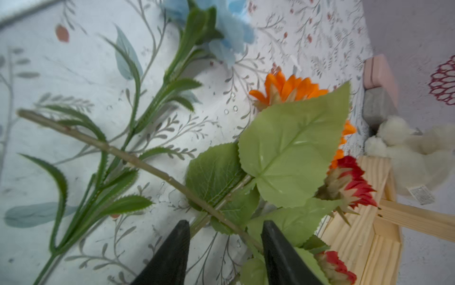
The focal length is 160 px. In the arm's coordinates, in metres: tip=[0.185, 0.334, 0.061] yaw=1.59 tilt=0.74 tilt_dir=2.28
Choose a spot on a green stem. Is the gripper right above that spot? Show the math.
Green stem: pixel (54, 255)
Going straight down, the gripper lands at: (198, 207)
Offset right in the picture ≈ -0.083 m
Offset up in the picture ≈ -0.011 m
Picture right, in the arm's axes = (cos(yaw), sin(yaw)) = (cos(1.59), sin(1.59)) = (-0.019, 1.000)
Picture up, in the arm's axes = (-sin(yaw), cos(yaw)) = (-1.000, -0.019)
Move = offset right · picture right + offset up · picture up = -0.083 · (-0.019, 1.000) + (-0.011) · (-1.000, -0.019) = (0.013, -0.083) m
Goal = tip + move = (0.185, 0.334) + (0.013, -0.083) = (0.198, 0.251) m
Length of the move = √(0.013² + (-0.083)²) = 0.084 m
Lined up (within 0.02 m)? 0.084 ≥ 0.02, so no
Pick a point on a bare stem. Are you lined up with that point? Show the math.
Bare stem: pixel (112, 149)
Going straight down, the gripper lands at: (198, 207)
Offset right in the picture ≈ -0.055 m
Offset up in the picture ≈ 0.044 m
Picture right, in the arm's axes = (cos(yaw), sin(yaw)) = (cos(1.59), sin(1.59)) = (-0.019, 1.000)
Picture up, in the arm's axes = (-sin(yaw), cos(yaw)) = (-1.000, -0.019)
Move = offset right · picture right + offset up · picture up = -0.055 · (-0.019, 1.000) + 0.044 · (-1.000, -0.019) = (-0.043, -0.056) m
Goal = tip + move = (0.185, 0.334) + (-0.043, -0.056) = (0.142, 0.278) m
Length of the move = √((-0.043)² + (-0.056)²) = 0.071 m
Lined up (within 0.02 m)? 0.071 ≥ 0.02, so no
